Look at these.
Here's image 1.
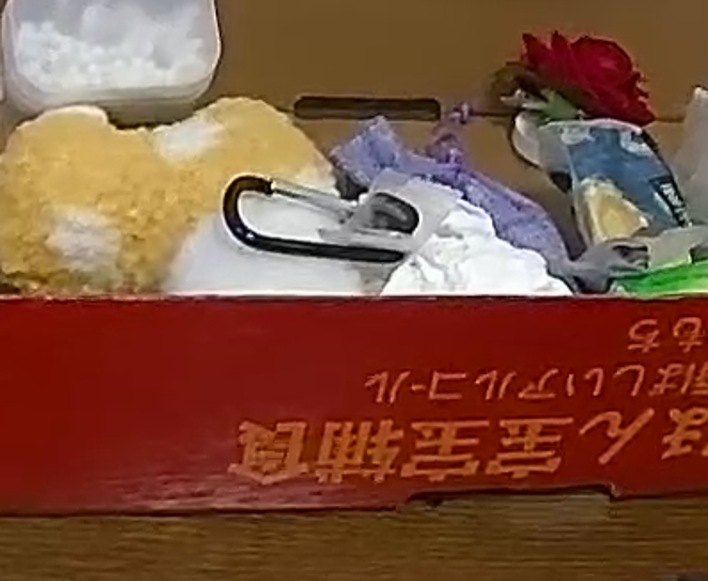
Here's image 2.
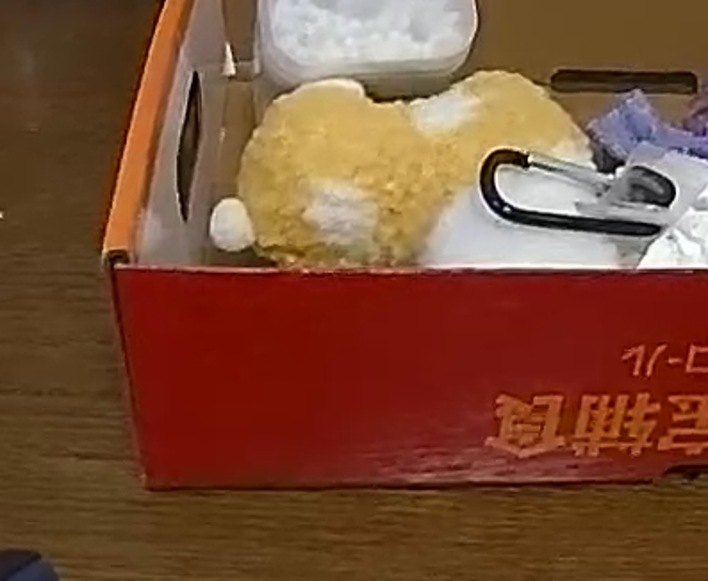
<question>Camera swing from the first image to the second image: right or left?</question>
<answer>Left</answer>
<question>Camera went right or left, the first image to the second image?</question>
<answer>Left</answer>
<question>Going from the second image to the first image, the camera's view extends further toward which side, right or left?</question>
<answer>Right</answer>
